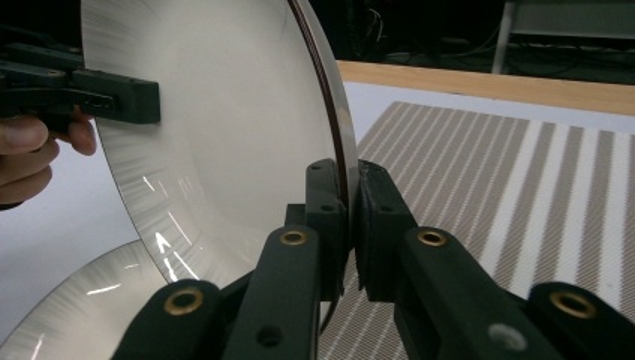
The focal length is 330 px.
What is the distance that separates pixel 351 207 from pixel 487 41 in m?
1.681

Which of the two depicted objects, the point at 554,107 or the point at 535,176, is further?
the point at 554,107

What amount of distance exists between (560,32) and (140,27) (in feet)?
5.269

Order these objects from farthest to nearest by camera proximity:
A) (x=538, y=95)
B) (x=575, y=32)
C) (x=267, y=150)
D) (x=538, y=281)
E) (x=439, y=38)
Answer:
(x=439, y=38), (x=575, y=32), (x=538, y=95), (x=538, y=281), (x=267, y=150)

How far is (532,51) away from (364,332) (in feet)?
6.168

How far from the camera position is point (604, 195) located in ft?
0.816

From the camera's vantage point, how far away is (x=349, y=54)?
5.687 ft

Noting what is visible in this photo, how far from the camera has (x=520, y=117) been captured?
1.092ft

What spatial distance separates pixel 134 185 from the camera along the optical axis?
0.632 ft

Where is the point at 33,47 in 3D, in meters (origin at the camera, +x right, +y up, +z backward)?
(-0.161, 0.076, -0.185)

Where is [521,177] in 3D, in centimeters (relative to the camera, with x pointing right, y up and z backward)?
(17.7, 0.3, -27.7)

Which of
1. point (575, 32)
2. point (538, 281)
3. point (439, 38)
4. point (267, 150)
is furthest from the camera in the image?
point (439, 38)

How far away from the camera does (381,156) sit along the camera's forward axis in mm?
337

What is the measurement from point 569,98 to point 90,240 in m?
0.548

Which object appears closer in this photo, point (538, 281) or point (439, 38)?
point (538, 281)

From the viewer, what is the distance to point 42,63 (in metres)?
0.180

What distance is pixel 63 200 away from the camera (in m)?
0.396

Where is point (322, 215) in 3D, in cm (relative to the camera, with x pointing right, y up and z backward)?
(0.2, -0.8, -7.7)

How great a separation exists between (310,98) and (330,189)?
0.134ft

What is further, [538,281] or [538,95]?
[538,95]

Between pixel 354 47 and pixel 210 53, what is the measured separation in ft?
5.682

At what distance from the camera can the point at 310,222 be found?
0.255 feet

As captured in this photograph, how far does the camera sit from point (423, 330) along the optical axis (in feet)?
0.215
